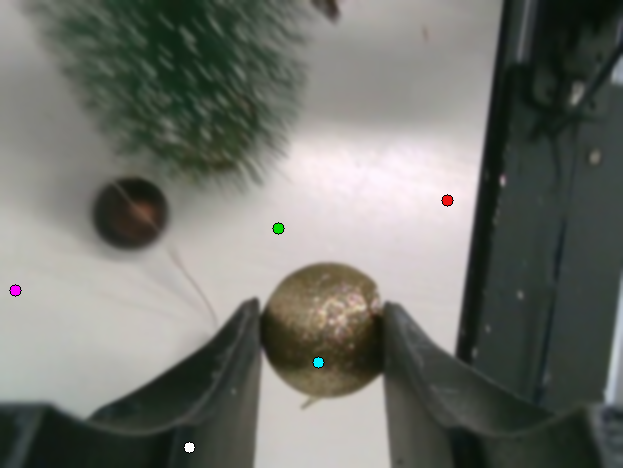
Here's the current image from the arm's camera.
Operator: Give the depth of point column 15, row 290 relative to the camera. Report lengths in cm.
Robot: ~33.8 centimetres
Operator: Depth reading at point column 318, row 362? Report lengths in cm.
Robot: ~13.2 centimetres
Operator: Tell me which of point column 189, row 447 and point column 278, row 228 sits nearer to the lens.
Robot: point column 189, row 447
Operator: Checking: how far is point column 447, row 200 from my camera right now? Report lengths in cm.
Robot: ~39.1 centimetres
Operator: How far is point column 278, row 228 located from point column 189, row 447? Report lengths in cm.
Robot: ~30.8 centimetres
